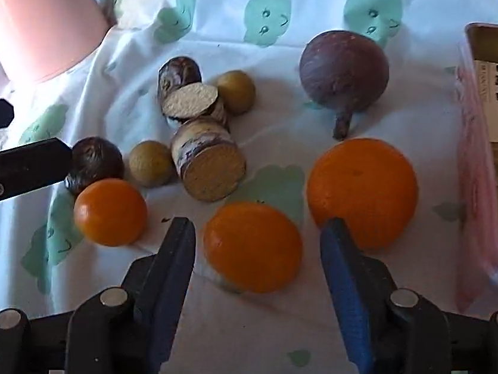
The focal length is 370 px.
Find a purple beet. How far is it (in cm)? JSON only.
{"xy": [345, 70], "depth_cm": 18.4}
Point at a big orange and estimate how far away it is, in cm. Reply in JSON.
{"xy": [364, 184], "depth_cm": 13.4}
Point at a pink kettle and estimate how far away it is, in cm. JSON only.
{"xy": [40, 17], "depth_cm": 31.8}
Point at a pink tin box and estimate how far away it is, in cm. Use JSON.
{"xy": [487, 264], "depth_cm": 9.3}
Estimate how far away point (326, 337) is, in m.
0.123
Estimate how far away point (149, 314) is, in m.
0.072
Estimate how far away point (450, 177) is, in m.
0.163
